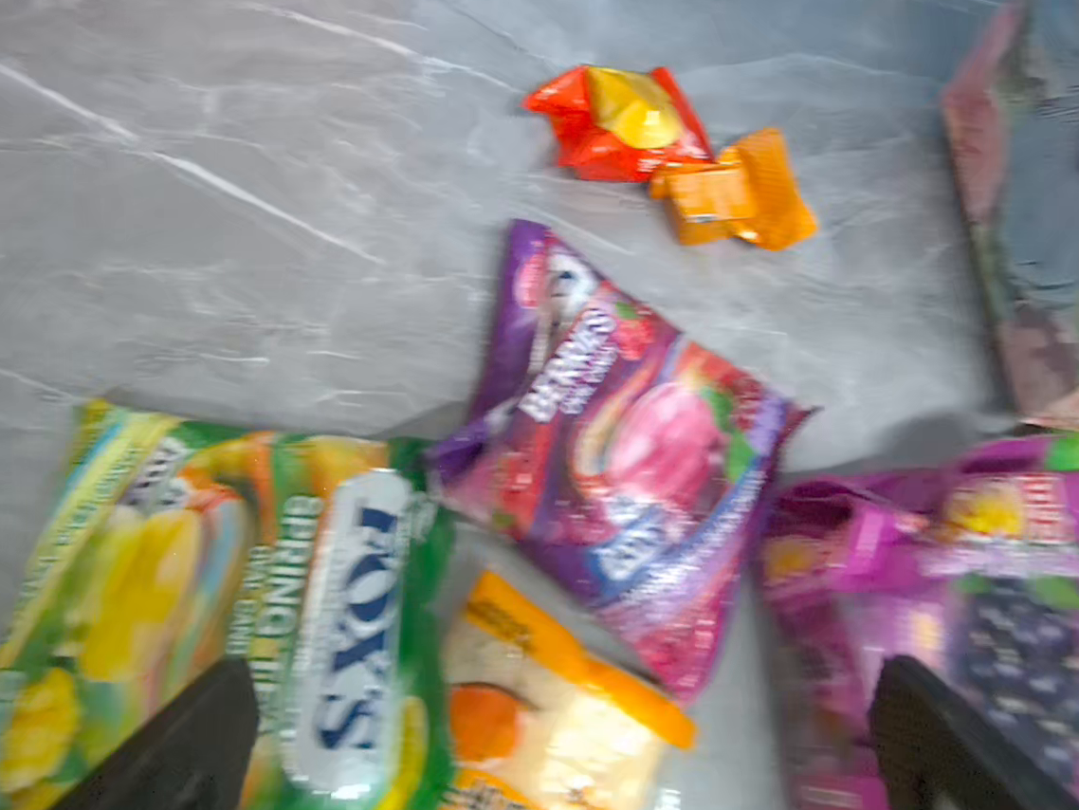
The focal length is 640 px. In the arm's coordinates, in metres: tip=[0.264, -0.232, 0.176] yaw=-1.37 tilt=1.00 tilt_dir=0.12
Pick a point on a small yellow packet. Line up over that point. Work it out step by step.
Small yellow packet: at (566, 731)
Spot straight below the gripper: (505, 717)
Gap right in the image ~ 0.022 m
Gap up in the image ~ -0.004 m
Image right, in the arm's axes = (cos(yaw), sin(yaw)) = (cos(-1.37), sin(-1.37)) = (0.199, -0.980)
Image up, in the arm's axes = (-sin(yaw), cos(yaw)) = (0.980, 0.199)
Move = gap right * image right + gap up * image up = 0.022 * (0.199, -0.980) + (-0.004) * (0.980, 0.199) = (0.000, -0.022) m
Target = tip + move = (0.264, -0.232) + (0.000, -0.022) = (0.264, -0.254) m
Length of the move = sqrt(0.000**2 + (-0.022)**2) = 0.022 m
Lined up before moving (within 0.02 m)? 0.022 >= 0.02, so no
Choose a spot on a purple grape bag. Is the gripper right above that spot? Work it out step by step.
Purple grape bag: at (978, 565)
Spot straight below the gripper: (505, 717)
Gap right in the image ~ 0.159 m
Gap up in the image ~ 0.041 m
Image right, in the arm's axes = (cos(yaw), sin(yaw)) = (cos(-1.37), sin(-1.37)) = (0.199, -0.980)
Image up, in the arm's axes = (-sin(yaw), cos(yaw)) = (0.980, 0.199)
Move = gap right * image right + gap up * image up = 0.159 * (0.199, -0.980) + 0.041 * (0.980, 0.199) = (0.072, -0.148) m
Target = tip + move = (0.264, -0.232) + (0.072, -0.148) = (0.336, -0.380) m
Length of the move = sqrt(0.072**2 + (-0.148)**2) = 0.165 m
Lined up (within 0.02 m)? 0.165 >= 0.02, so no
